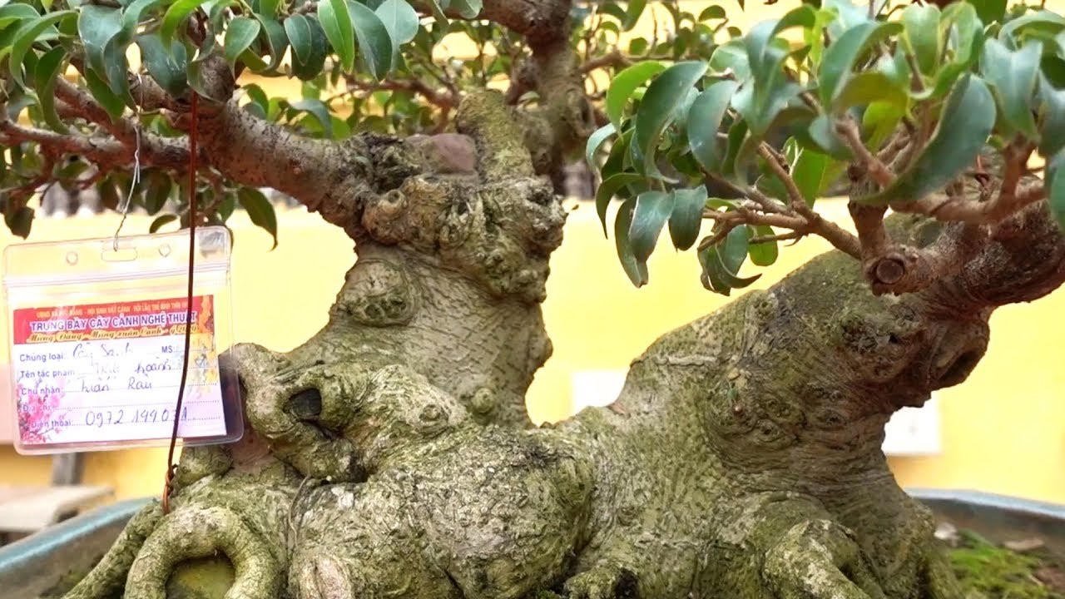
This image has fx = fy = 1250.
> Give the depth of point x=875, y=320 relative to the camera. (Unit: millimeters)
553 millimeters
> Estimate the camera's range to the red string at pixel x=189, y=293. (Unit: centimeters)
53.3 centimeters
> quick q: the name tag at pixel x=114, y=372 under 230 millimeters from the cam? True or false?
False
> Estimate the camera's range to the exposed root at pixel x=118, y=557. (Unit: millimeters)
588 millimeters
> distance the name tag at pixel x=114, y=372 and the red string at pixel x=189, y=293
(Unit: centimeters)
5.2 centimeters
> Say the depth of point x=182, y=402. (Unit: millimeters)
552 millimeters
